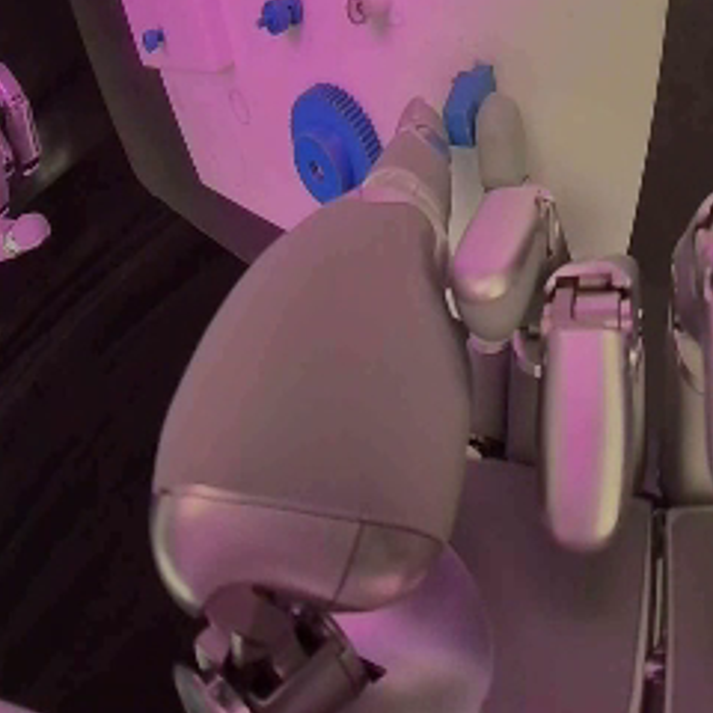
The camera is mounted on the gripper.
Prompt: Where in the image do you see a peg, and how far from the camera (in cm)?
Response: (470,102), 12 centimeters

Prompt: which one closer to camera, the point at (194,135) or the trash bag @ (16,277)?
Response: I don't see the trash bag anywhere in the frame.

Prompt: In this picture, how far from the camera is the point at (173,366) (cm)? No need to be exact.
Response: roughly 80 centimeters

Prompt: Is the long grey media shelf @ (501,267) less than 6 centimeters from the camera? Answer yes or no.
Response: I can't answer that: there isn't a long grey media shelf in the photo.

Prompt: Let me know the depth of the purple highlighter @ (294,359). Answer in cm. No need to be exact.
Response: This photo doesn't show any purple highlighter.

